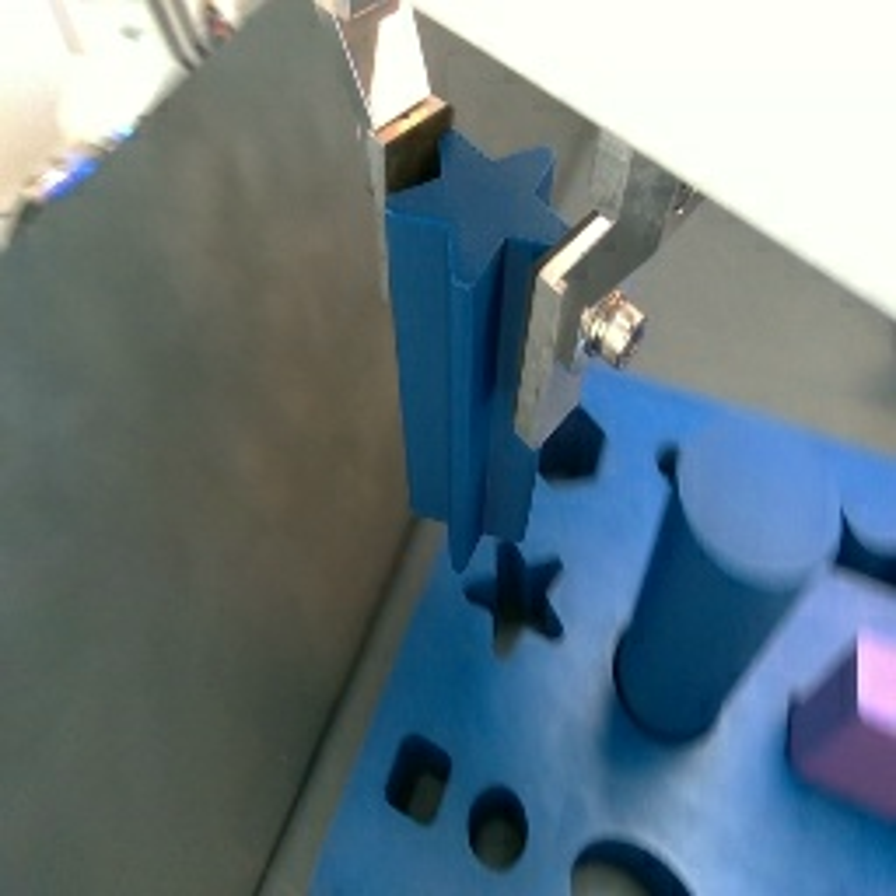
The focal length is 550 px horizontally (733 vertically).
(1) I want to know how far the round blue cylinder at column 750, row 519 is from the camera. In cm, please. No need to be exact. Digits only.
Solution: 14
(2) Determine the length of the round blue cylinder at column 750, row 519. In cm, please. No need to be exact. Digits only.
Solution: 10
